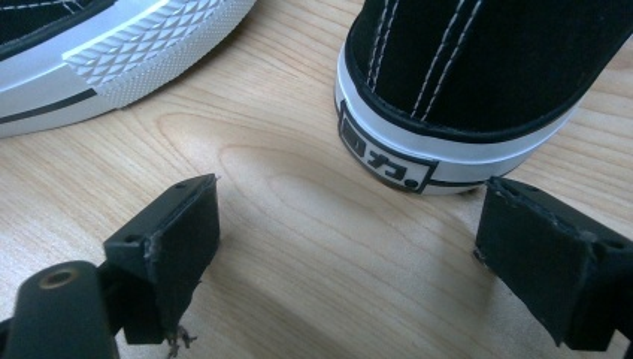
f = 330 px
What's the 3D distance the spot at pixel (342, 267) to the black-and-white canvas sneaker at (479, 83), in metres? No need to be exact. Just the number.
0.06
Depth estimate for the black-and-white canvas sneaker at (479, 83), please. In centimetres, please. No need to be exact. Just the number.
8
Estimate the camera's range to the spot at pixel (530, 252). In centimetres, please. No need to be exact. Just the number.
7
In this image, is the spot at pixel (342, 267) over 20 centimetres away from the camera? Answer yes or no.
no
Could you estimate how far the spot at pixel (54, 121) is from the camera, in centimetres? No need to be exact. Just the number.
12
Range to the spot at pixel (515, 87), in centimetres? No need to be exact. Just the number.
8
